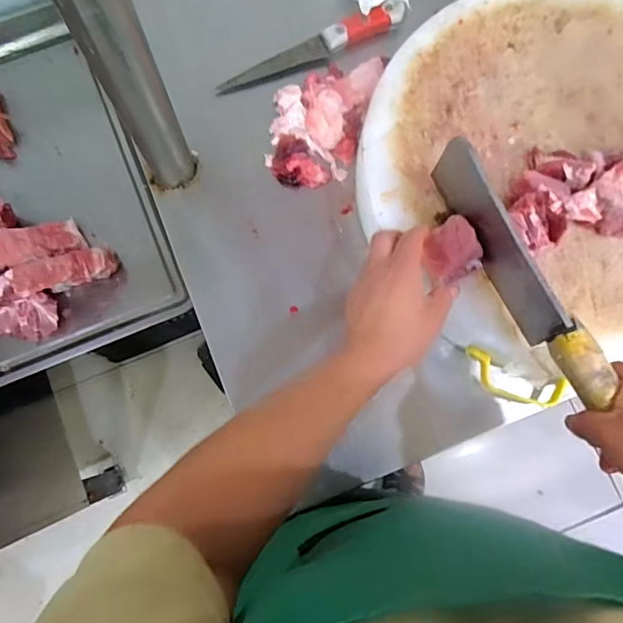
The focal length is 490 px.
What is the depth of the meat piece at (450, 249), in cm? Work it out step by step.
Endpoints: (452, 214), (452, 282)
True size ≈ 6.7 cm
Size in pixels = 282 − 214 = 68 px
Depth = focal length × true size ÷ size in pixels = 490 × 6.7 ÷ 68 = 48.3 cm
